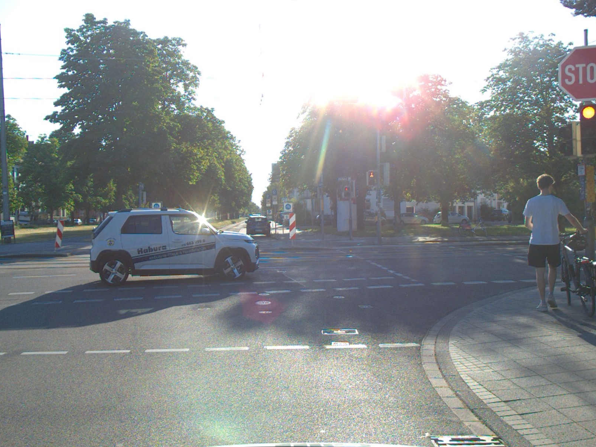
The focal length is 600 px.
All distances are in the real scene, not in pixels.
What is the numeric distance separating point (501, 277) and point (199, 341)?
8250 mm

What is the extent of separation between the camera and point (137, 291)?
1196 centimetres

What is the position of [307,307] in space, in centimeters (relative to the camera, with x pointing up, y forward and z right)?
(-132, 990, 15)

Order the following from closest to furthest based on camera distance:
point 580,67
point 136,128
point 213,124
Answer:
1. point 580,67
2. point 136,128
3. point 213,124

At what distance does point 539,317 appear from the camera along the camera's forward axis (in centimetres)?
830

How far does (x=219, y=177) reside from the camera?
70723 millimetres

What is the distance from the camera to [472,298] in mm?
10789

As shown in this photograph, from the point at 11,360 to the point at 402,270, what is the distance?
33.5 feet

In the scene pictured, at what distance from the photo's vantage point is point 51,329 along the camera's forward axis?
8.35 m

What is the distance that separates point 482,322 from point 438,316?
2.77ft

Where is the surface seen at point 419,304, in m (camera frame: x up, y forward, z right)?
(-1.30, 10.12, 2.04)

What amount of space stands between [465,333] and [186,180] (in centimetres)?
4882

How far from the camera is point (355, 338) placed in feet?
24.9

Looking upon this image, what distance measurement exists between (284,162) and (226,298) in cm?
4515

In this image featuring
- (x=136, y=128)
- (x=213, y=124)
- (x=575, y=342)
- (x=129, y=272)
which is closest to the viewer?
(x=575, y=342)

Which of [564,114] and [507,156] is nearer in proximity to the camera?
[507,156]

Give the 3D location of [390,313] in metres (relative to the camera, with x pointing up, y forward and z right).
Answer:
(-1.33, 9.40, 1.45)

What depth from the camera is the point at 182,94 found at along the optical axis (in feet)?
171

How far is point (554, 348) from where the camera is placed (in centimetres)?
656

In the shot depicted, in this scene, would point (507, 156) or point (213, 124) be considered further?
point (213, 124)

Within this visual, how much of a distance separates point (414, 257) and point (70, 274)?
32.6ft

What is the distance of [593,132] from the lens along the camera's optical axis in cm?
3340

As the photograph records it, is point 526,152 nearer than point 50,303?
No
